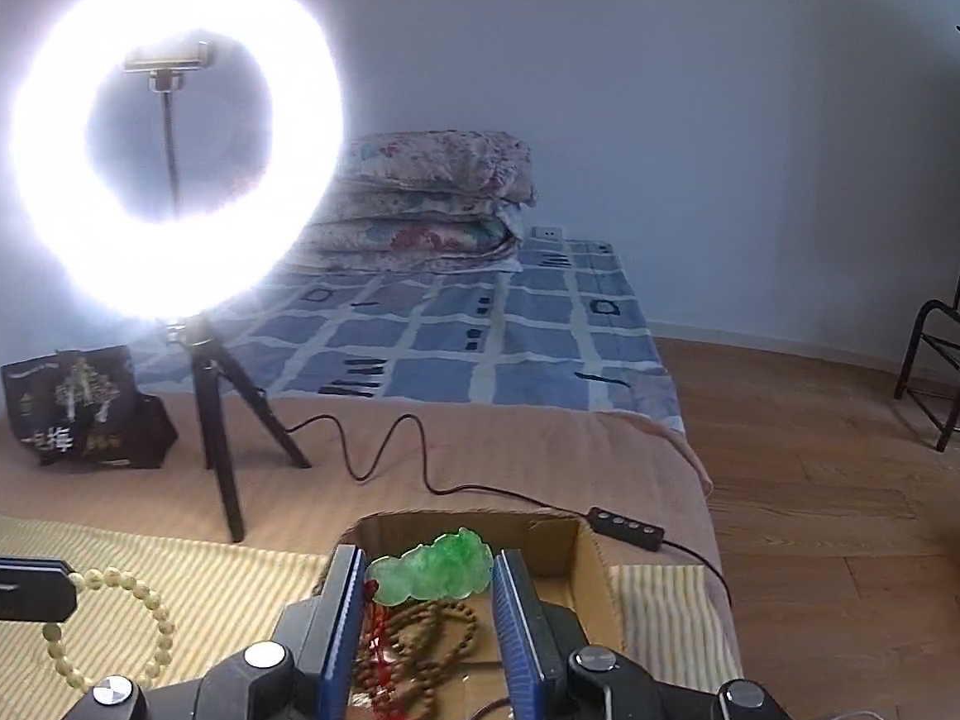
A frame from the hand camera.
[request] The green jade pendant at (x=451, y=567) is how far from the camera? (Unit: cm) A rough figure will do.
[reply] 12 cm
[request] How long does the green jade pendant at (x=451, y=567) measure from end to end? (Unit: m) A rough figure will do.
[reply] 0.03 m
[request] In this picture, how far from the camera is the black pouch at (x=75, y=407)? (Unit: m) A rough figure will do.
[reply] 0.49 m
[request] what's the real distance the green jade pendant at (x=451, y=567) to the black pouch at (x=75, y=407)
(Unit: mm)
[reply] 553 mm
